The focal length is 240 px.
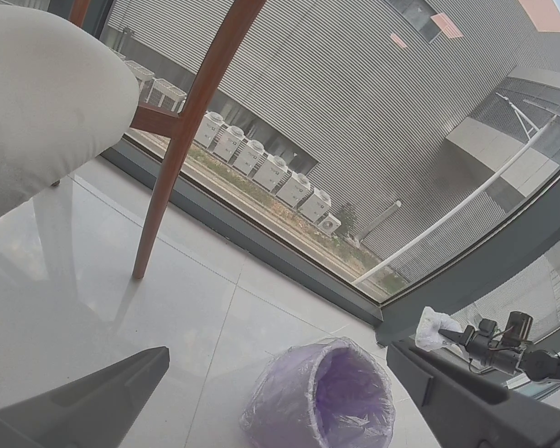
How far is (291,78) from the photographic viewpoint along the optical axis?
20.45 inches

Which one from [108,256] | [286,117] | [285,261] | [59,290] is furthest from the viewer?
[285,261]

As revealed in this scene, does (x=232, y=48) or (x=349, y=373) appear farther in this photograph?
(x=349, y=373)

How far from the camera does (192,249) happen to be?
0.61m

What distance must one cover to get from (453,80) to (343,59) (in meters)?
0.28

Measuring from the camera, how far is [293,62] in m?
0.50

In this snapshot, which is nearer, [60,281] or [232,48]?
[232,48]

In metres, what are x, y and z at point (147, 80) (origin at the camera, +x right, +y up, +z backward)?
(-0.359, 0.395, -0.535)

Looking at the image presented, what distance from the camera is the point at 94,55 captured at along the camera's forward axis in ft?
0.46

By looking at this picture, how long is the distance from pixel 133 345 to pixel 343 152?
0.67m

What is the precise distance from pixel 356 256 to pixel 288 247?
243mm

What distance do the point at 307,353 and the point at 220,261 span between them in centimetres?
36.5

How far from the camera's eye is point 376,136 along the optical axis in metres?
0.58

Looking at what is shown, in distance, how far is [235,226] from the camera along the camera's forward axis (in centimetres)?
70.1

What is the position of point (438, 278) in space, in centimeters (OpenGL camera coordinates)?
(59.4, -20.1, -77.7)

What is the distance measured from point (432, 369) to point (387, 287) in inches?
36.03

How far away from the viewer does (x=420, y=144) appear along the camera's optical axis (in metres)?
0.57

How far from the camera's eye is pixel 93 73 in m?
0.13

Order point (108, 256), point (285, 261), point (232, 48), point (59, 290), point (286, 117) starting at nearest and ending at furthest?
point (232, 48) → point (59, 290) → point (108, 256) → point (286, 117) → point (285, 261)

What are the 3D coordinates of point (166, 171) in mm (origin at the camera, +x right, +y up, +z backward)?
(-146, 69, -284)

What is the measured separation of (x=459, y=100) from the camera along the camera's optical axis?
1.574 feet

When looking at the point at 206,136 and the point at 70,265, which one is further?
the point at 206,136

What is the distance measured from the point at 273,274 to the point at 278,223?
0.535 ft
